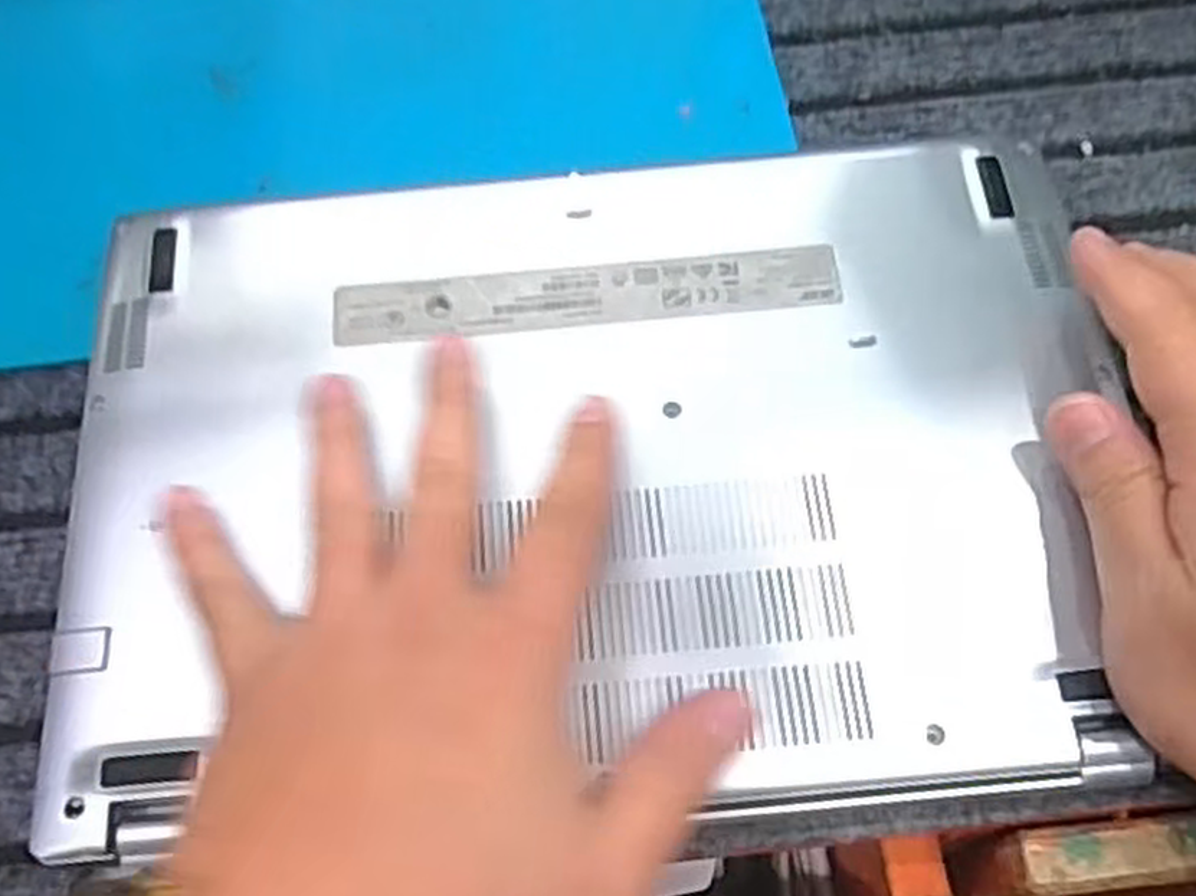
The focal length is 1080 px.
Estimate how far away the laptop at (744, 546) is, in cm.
32.7
